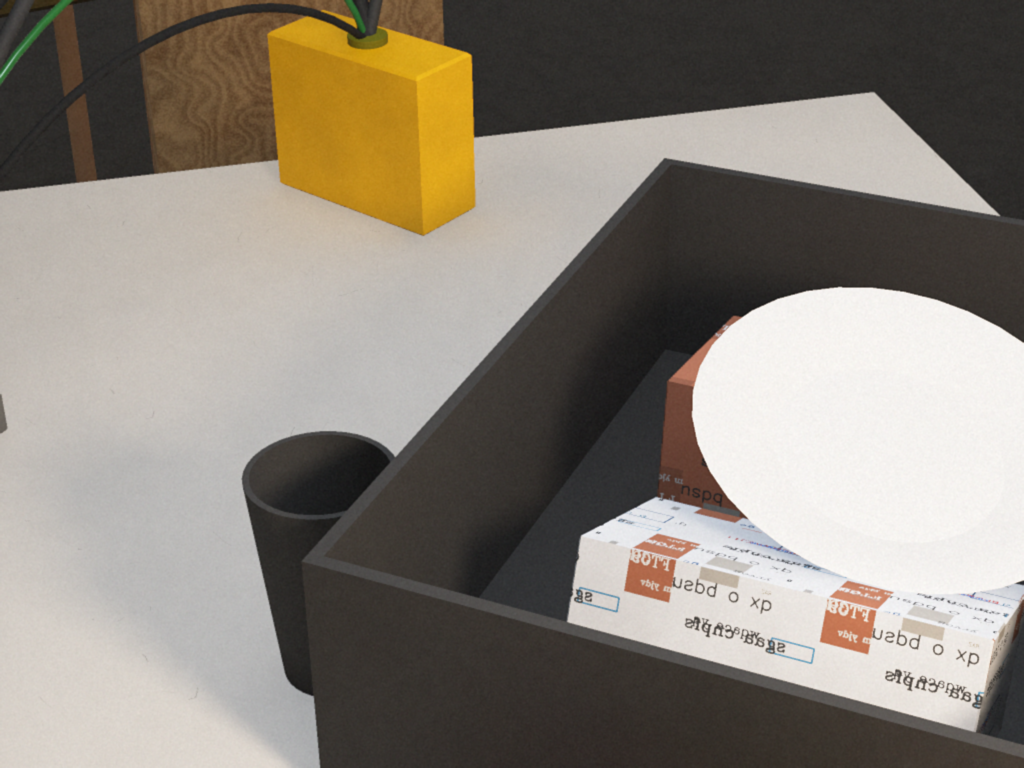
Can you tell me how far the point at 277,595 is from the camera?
0.843 m

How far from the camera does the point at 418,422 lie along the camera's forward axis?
106.4 centimetres

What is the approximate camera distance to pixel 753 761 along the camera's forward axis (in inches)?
27.86

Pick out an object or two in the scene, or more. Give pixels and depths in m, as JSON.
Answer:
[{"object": "plate", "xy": [873, 436], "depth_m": 0.870}]

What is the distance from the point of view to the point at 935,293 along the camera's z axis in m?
1.029

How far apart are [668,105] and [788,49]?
302mm

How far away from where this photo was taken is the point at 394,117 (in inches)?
48.07

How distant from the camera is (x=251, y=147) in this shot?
7.088 feet

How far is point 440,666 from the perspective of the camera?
752 mm

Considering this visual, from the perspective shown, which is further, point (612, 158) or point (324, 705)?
point (612, 158)

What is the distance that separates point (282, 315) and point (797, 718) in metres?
0.558

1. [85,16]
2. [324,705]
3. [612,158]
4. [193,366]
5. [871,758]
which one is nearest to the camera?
[871,758]

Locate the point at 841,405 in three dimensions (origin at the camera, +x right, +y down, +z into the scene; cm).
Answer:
(14.9, 1.0, 88.1)

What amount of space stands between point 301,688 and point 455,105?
0.481m

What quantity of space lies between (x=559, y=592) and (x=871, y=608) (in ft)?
0.679

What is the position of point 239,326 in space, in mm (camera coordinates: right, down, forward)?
(-162, -34, 1157)

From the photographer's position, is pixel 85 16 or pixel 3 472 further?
pixel 85 16

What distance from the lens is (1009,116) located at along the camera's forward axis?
290.0 cm
